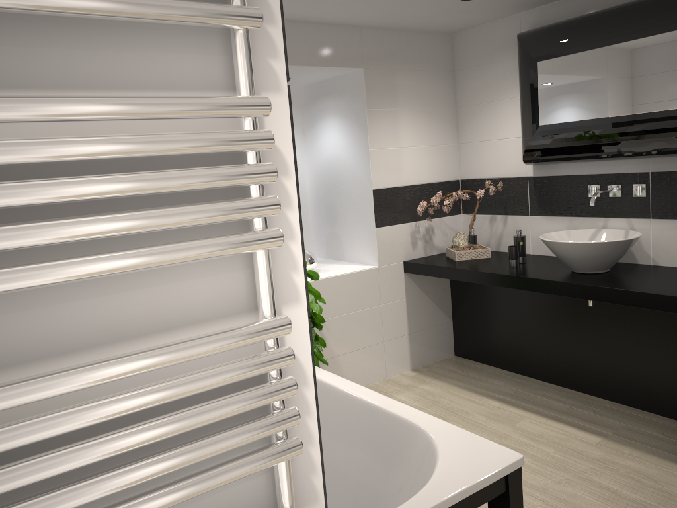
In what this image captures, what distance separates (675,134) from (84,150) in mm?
3294

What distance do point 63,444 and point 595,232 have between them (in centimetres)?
367

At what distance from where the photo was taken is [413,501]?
1577mm

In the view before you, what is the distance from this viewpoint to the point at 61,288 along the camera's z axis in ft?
1.79

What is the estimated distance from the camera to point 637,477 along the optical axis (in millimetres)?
2795

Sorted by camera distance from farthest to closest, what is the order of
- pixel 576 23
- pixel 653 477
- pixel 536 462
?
pixel 576 23, pixel 536 462, pixel 653 477

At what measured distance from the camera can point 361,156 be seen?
4213 mm

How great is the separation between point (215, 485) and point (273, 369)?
127 millimetres

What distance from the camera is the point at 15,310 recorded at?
526mm

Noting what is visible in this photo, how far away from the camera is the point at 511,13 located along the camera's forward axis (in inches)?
159

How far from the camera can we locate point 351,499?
7.78 ft

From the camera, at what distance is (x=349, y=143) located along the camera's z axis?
14.2 feet

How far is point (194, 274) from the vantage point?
62 cm

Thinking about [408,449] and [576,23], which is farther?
[576,23]

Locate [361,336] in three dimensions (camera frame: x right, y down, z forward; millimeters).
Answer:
(162, 723, 4169)

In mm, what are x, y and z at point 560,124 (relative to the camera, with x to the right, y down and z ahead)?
(1363, -676, 3602)

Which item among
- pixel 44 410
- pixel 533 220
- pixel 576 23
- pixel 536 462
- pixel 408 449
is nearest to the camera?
pixel 44 410

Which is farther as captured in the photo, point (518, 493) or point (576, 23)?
point (576, 23)

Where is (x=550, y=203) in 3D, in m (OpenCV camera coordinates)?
(1.46, -0.22, 4.03)

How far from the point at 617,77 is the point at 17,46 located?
11.1 feet

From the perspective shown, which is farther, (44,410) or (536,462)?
(536,462)

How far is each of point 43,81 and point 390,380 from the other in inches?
158

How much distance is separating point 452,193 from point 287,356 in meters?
3.80
